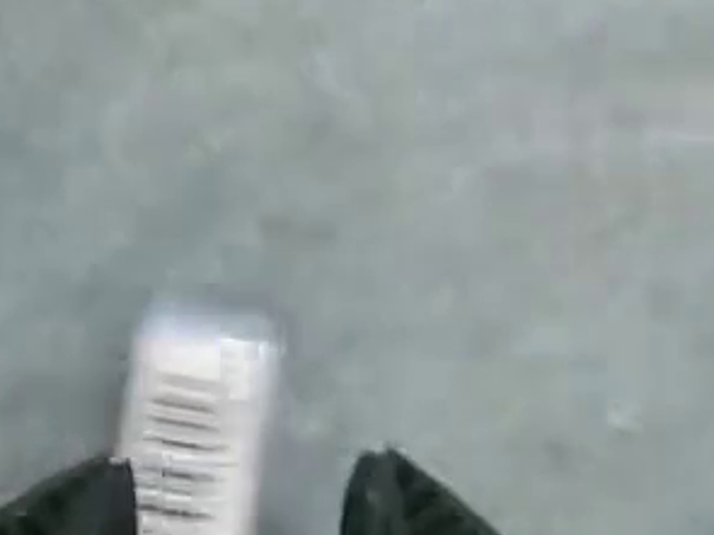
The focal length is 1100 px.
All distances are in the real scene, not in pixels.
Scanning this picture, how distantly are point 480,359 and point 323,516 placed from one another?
0.103 feet

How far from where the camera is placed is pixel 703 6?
145 mm

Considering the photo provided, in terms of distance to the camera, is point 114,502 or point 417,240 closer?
point 114,502

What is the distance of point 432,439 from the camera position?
0.155m

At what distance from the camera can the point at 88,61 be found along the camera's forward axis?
0.440 ft

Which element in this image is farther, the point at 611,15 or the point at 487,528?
the point at 611,15

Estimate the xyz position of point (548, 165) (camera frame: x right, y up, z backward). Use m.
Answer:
(0.024, 0.013, -0.147)

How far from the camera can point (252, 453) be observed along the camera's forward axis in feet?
0.447

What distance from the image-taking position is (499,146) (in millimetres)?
145

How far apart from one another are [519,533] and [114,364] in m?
0.063

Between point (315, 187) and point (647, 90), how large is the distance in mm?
43

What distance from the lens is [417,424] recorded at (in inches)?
6.06

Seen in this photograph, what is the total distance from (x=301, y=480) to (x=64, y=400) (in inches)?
1.38

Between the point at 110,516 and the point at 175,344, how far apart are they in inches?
0.98

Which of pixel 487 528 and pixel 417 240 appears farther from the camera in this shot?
pixel 417 240

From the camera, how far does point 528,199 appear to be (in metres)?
0.148

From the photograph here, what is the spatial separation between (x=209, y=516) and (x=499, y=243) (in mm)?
52

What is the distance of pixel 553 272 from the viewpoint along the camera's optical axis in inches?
5.94

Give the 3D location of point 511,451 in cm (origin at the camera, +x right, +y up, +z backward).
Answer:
(2.1, -2.6, -15.7)

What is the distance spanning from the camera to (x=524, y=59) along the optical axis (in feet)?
0.468

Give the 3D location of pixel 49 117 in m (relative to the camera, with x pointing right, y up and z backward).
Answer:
(-0.038, 0.019, -0.135)
